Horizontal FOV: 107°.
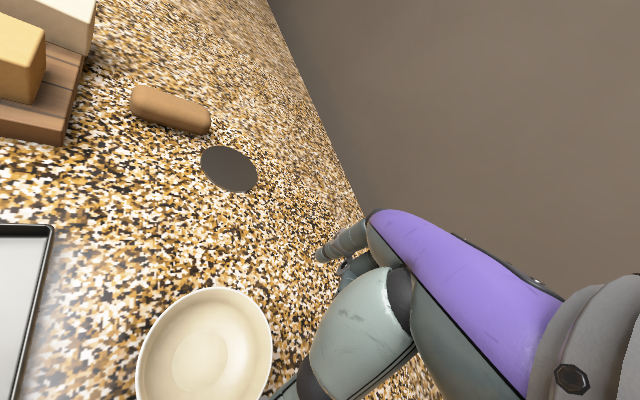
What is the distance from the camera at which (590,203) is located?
406 millimetres

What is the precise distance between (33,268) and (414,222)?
12.27 inches

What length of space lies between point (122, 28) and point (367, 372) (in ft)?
2.126

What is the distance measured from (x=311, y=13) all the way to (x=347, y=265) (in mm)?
1256

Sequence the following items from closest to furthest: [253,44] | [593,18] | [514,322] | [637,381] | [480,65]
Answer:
1. [637,381]
2. [514,322]
3. [593,18]
4. [480,65]
5. [253,44]

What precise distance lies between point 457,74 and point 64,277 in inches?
30.50

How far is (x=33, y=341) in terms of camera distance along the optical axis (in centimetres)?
18.9

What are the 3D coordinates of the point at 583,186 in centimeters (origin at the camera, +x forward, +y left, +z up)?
(41.4, -45.4, 2.3)

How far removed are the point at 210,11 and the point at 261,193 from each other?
2.177 feet

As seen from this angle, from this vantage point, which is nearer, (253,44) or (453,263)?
(453,263)

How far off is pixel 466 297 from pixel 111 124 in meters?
0.438

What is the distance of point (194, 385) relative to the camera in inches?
9.03

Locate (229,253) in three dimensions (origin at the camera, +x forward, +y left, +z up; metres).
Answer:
(0.334, 0.126, -0.074)

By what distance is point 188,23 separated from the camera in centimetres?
60.3

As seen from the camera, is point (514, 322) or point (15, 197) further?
point (15, 197)

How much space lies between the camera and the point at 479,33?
22.05 inches

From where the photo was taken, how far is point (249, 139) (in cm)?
50.1

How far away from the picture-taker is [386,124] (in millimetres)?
717

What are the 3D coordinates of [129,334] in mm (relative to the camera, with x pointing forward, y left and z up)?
(226, 179, -126)

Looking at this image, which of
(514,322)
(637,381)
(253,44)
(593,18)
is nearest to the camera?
(637,381)

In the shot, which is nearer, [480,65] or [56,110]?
[56,110]

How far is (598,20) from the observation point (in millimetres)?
423

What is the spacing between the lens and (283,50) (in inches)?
37.26
